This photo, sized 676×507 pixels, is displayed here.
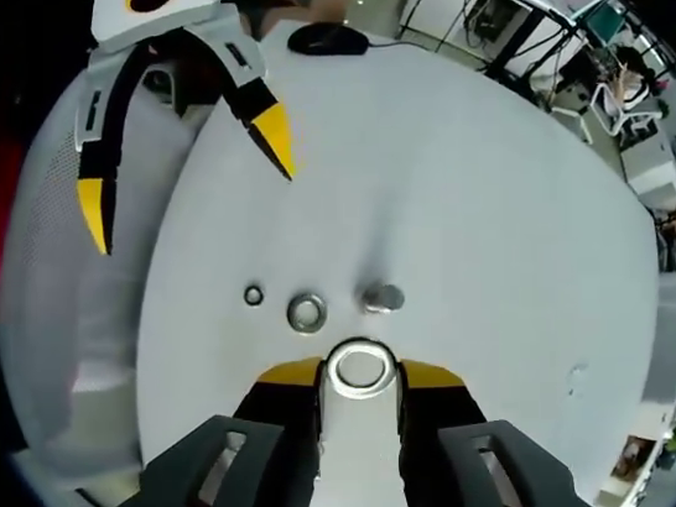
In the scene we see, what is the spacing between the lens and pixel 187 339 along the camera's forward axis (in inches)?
8.30

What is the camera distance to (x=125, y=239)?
214 mm

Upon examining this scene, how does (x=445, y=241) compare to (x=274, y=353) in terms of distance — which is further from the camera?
(x=445, y=241)

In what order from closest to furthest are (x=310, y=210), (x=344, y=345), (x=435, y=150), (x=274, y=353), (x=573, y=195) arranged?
(x=344, y=345) → (x=274, y=353) → (x=310, y=210) → (x=435, y=150) → (x=573, y=195)

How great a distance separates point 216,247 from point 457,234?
0.240 meters

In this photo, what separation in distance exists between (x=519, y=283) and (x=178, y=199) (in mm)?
387

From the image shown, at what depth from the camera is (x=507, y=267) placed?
25.5cm

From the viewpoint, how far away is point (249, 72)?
0.407 feet

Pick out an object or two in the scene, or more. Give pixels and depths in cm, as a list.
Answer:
- held washer (360, 367): 22.3 cm

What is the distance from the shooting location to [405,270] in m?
0.242

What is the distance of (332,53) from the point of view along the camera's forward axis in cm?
27.5

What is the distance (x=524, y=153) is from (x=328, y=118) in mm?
279

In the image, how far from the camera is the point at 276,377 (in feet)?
0.277

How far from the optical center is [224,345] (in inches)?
8.43

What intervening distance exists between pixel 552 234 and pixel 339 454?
37.6 cm

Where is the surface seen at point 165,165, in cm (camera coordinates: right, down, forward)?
(-18.8, -9.4, 22.8)

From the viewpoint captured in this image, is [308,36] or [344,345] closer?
[344,345]

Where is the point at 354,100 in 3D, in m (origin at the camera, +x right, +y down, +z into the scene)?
(0.018, -0.177, 0.268)
